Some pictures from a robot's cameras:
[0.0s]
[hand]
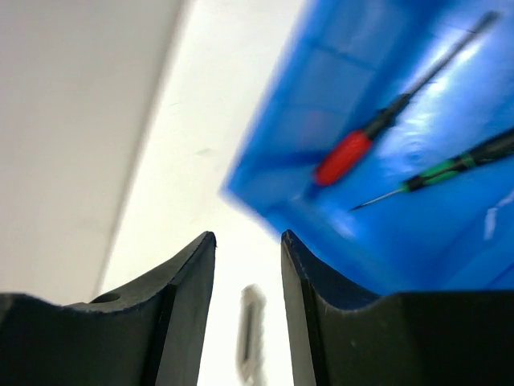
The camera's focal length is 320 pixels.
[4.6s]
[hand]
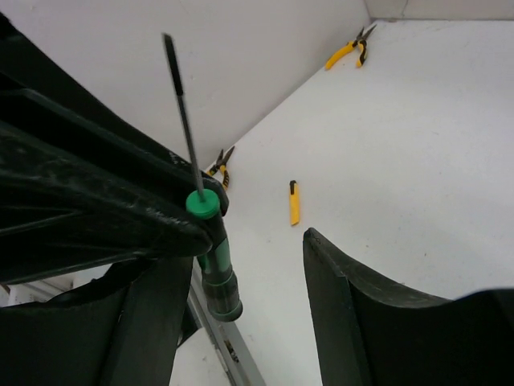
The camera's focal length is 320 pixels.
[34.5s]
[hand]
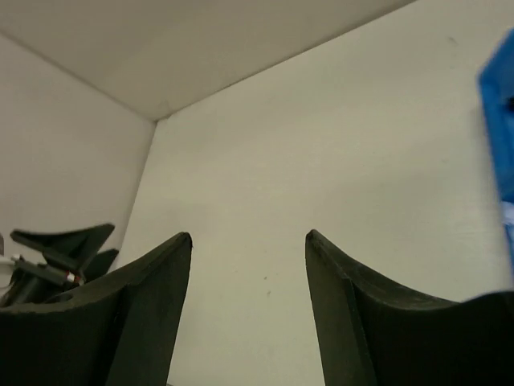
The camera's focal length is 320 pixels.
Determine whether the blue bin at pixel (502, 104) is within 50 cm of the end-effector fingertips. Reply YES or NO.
YES.
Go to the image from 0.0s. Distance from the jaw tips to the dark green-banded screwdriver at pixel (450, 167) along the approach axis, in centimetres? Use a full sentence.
Counting only the direction the gripper points, the dark green-banded screwdriver at pixel (450, 167) is ahead of the jaw tips by 8.2 cm.
